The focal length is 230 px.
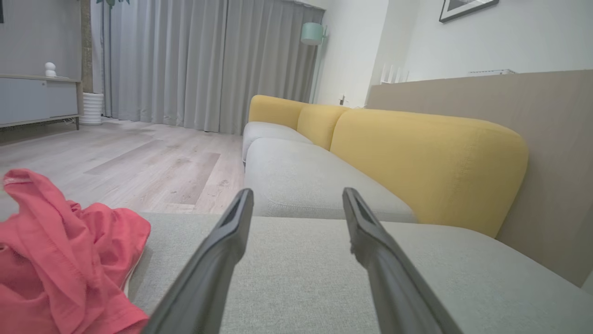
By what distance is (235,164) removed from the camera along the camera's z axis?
2069mm

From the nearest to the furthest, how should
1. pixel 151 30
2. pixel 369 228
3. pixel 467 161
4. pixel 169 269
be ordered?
pixel 369 228
pixel 169 269
pixel 467 161
pixel 151 30

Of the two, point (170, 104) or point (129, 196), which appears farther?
point (170, 104)

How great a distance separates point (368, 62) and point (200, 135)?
2.291 meters

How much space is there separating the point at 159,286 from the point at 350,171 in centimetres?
91.3

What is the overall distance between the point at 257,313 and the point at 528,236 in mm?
968

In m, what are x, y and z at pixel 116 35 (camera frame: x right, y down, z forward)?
(-2.394, -1.889, 2.891)

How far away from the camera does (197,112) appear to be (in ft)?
11.140

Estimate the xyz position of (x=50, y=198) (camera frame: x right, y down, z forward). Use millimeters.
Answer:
(-237, 21, 206)

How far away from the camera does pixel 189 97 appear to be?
3.319m

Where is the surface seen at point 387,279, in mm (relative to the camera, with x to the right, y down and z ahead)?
(26, 29, 63)

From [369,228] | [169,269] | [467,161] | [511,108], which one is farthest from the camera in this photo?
[511,108]

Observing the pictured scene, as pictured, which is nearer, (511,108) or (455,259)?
(455,259)

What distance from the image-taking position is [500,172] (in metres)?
0.709

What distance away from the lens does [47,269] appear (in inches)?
6.45

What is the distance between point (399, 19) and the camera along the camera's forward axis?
176.3cm

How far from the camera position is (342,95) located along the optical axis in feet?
7.916

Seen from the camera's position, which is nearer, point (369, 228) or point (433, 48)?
point (369, 228)

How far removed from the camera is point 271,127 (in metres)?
2.200

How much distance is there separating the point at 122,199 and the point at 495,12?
2.242 metres

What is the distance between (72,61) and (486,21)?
12.487 feet

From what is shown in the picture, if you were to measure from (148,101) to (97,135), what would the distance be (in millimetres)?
1256

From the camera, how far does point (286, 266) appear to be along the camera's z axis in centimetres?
31.9
